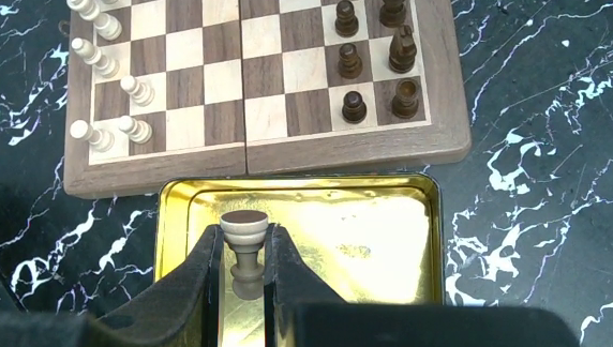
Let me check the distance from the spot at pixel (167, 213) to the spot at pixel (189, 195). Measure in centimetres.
~2.3 cm.
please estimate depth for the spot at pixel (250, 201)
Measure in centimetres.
~32.6 cm.
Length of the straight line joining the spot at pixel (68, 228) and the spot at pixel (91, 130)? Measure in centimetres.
~9.5 cm.
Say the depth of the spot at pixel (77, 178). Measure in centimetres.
~33.2 cm.
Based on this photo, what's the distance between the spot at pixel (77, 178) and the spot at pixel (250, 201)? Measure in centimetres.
~13.1 cm.
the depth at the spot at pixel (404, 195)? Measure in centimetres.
~31.1 cm.
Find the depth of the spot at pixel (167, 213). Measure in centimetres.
~29.1 cm.
